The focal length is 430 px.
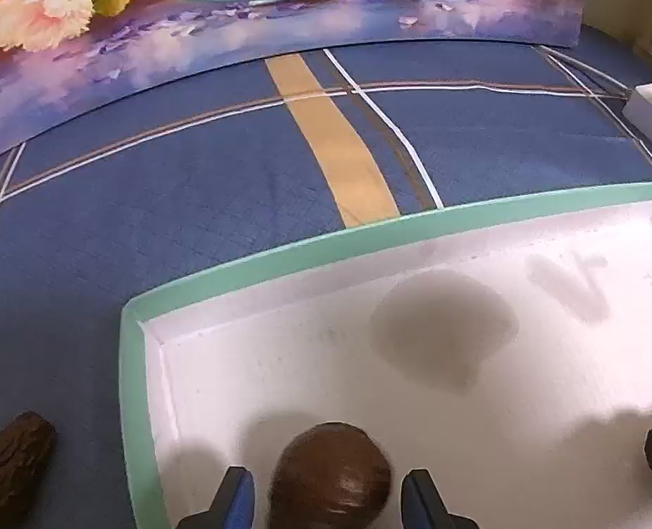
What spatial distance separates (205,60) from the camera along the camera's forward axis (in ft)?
0.929

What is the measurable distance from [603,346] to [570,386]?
0.092ft

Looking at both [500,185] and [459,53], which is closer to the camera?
[500,185]

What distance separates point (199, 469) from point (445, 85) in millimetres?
267

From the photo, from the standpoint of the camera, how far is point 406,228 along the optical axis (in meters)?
0.161

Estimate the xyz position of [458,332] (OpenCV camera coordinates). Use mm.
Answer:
(52, 25, 161)

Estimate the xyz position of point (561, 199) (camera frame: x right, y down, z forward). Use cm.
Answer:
(10.4, -3.4, 17.3)

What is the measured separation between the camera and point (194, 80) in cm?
28.4

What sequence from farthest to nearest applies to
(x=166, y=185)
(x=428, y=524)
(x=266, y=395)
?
(x=166, y=185) > (x=266, y=395) > (x=428, y=524)

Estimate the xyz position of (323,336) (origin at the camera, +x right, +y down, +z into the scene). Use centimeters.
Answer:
(-0.1, 2.7, 16.1)

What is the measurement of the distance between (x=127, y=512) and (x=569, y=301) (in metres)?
0.199

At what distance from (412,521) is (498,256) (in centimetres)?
12.7

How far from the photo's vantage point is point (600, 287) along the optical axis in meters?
0.175

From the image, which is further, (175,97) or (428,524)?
(175,97)

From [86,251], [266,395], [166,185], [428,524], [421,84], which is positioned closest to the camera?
[428,524]

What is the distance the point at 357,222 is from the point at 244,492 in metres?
0.123

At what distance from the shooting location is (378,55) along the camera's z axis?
294 mm

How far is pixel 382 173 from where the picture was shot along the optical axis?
0.672 ft

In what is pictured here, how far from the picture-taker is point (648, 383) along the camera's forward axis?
0.147 meters

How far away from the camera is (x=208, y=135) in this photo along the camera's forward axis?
0.774ft

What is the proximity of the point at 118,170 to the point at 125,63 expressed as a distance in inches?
4.08

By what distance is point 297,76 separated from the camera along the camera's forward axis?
0.275 meters

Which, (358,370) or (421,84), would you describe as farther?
(421,84)
